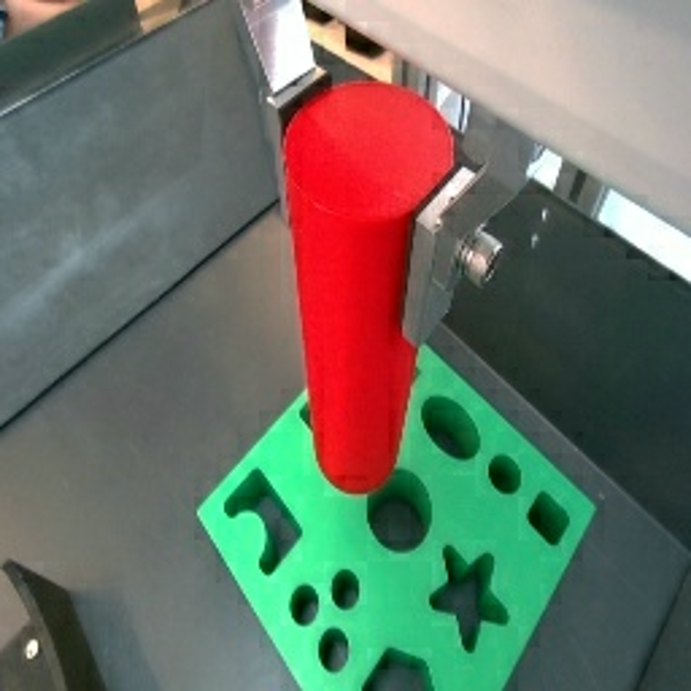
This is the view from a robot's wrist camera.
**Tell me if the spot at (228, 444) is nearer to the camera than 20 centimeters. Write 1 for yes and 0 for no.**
0

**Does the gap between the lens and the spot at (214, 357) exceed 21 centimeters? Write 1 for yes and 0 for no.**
1

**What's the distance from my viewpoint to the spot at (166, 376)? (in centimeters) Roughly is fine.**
46 centimeters

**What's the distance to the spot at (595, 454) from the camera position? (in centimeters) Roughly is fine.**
39 centimeters

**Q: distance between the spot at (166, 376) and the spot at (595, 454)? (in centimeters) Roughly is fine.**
44 centimeters

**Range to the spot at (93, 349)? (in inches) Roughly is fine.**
19 inches

